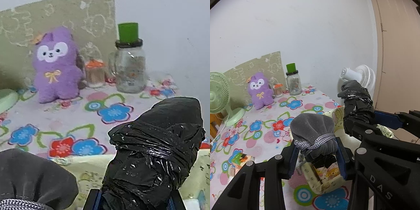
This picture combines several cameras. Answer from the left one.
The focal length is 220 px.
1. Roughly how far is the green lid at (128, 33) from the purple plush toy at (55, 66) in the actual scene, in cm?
Roughly 21.3 centimetres.
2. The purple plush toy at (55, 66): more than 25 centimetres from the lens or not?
yes
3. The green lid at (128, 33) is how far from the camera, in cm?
It's 53.9 centimetres away.
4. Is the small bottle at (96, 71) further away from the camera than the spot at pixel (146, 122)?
yes
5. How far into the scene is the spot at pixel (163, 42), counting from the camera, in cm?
Estimated at 67.7 centimetres.
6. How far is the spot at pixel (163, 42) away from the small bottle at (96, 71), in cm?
About 23.5 centimetres apart.
